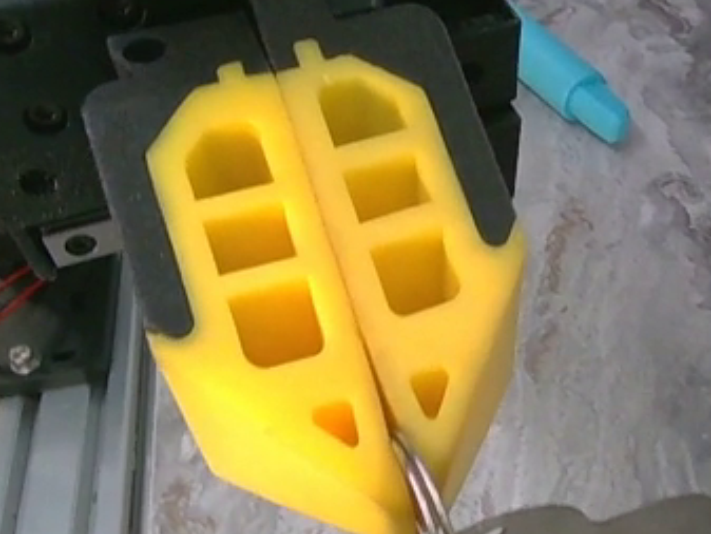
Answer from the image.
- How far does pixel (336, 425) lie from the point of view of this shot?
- 4.0 in
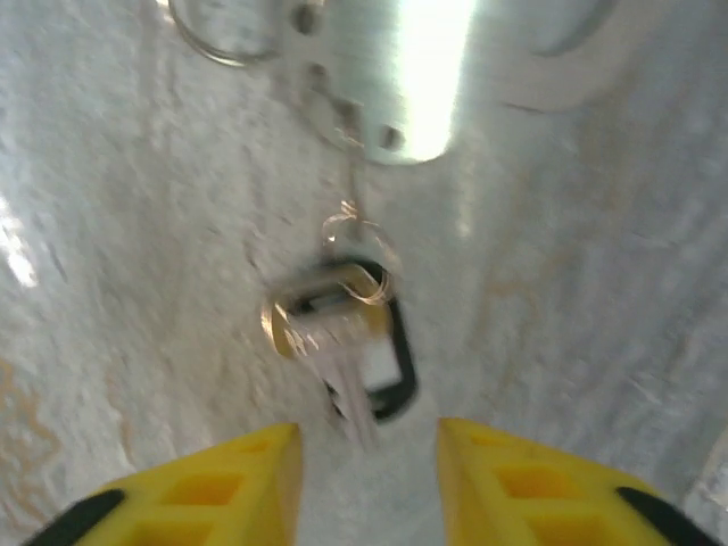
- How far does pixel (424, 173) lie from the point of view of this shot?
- 3.6 in
